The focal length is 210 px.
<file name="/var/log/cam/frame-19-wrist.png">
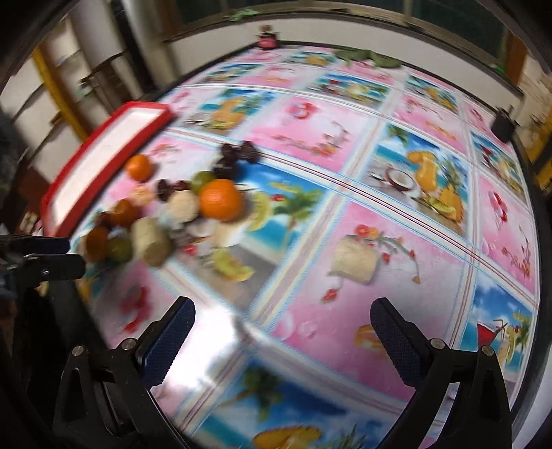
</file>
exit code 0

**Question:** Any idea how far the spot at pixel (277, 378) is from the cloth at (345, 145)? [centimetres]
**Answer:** Approximately 23 cm

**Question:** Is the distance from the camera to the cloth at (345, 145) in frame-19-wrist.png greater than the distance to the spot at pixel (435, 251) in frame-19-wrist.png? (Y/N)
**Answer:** Y

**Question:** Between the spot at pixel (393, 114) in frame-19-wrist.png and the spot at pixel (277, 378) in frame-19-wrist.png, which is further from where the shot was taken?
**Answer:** The spot at pixel (393, 114) in frame-19-wrist.png

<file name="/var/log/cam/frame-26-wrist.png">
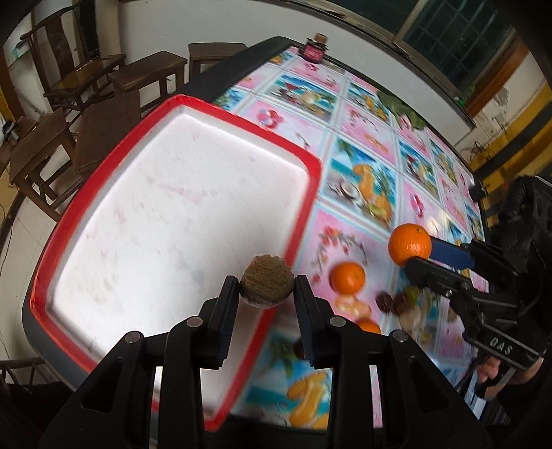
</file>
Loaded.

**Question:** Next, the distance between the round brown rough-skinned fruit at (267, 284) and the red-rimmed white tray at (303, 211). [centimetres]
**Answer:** Approximately 13 cm

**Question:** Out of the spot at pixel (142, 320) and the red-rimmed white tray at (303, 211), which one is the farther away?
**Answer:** The red-rimmed white tray at (303, 211)

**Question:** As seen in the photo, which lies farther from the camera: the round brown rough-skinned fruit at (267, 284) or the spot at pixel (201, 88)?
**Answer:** The spot at pixel (201, 88)

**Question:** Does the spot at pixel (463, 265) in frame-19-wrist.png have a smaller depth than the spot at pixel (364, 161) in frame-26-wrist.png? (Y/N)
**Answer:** Y

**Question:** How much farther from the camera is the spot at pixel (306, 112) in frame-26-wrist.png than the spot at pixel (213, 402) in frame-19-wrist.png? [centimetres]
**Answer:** 21 cm

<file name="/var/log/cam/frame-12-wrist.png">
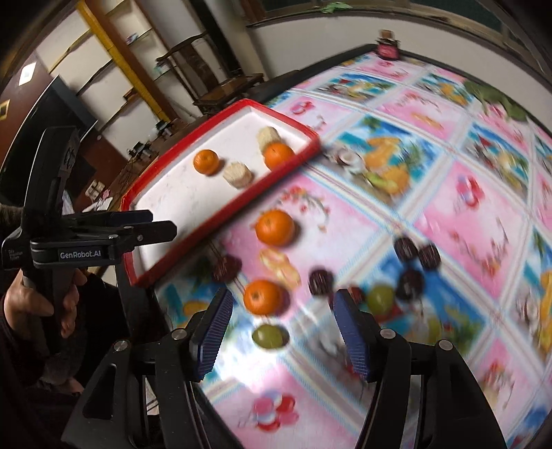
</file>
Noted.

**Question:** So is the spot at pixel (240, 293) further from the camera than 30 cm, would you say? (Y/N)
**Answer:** N

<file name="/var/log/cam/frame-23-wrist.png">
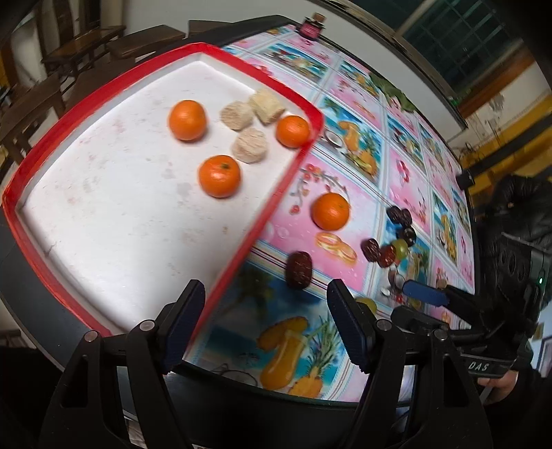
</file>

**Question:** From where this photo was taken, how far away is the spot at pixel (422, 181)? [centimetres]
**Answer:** Approximately 33 cm

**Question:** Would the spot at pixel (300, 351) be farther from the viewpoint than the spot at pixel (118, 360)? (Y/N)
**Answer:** Y

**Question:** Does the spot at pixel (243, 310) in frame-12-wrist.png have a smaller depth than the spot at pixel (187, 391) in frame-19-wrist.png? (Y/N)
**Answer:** N

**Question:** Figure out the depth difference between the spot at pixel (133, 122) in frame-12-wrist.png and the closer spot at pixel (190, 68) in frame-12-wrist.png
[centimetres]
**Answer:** Approximately 26 cm

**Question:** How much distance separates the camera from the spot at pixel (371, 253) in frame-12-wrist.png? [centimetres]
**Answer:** Approximately 18 cm

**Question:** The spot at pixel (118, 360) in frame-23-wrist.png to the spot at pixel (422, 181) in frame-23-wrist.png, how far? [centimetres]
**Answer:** Approximately 48 cm

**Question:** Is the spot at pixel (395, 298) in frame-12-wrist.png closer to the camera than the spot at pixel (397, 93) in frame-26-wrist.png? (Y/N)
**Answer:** Y

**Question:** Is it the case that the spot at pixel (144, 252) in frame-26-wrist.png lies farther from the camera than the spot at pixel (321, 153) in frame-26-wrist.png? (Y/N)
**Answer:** N

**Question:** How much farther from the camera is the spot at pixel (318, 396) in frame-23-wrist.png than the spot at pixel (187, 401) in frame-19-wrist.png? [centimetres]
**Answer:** 3 cm

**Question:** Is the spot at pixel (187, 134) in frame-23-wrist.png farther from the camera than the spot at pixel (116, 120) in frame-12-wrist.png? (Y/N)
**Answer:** N

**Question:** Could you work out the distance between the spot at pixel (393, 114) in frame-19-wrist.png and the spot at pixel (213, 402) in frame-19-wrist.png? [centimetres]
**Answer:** Approximately 38 cm

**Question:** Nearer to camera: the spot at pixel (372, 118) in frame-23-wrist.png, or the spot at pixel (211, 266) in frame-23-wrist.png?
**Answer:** The spot at pixel (211, 266) in frame-23-wrist.png

